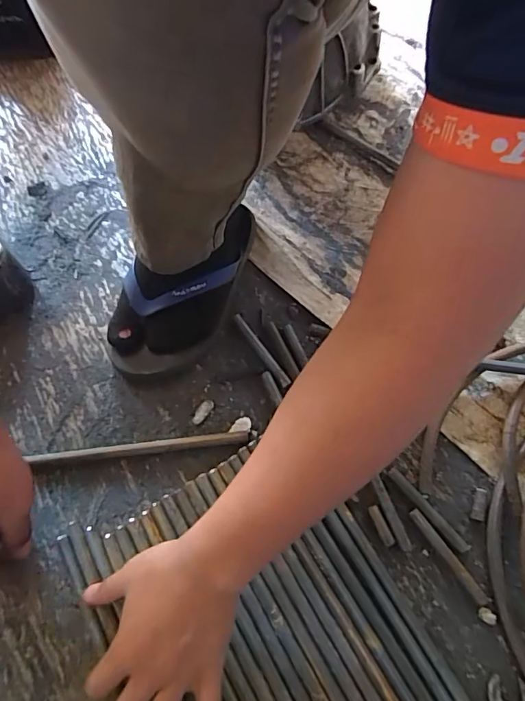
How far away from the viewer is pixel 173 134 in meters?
0.231

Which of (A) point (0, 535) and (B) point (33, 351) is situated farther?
(B) point (33, 351)

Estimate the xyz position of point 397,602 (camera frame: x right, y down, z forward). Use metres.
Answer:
(0.114, 0.214, 0.380)

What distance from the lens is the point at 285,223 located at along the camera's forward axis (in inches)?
22.56

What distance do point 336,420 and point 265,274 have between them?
33.8cm

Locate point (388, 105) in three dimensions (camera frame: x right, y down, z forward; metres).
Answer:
(0.192, -0.374, 0.683)

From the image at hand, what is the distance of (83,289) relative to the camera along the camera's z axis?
525 mm

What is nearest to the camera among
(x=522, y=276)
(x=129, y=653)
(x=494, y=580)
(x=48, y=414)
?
(x=522, y=276)

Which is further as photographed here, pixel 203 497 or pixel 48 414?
pixel 48 414

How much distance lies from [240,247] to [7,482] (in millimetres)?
335

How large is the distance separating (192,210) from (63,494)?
0.945 ft

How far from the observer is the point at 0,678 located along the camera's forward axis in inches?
14.06

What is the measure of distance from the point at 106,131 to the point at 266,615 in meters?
0.647

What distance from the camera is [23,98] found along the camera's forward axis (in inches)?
26.66

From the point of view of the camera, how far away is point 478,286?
21.2cm

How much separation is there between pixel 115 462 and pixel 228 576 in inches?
7.64

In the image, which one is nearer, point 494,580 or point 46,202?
point 494,580

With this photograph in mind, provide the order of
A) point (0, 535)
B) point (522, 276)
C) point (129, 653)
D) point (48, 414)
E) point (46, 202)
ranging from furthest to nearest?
point (46, 202)
point (48, 414)
point (0, 535)
point (129, 653)
point (522, 276)

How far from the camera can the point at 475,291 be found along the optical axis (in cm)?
21.3

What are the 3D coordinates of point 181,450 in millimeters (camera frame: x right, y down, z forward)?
(-81, 99, 445)

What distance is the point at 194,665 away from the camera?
0.311 metres

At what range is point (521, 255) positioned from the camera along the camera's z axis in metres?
0.200

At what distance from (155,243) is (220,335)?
145 mm
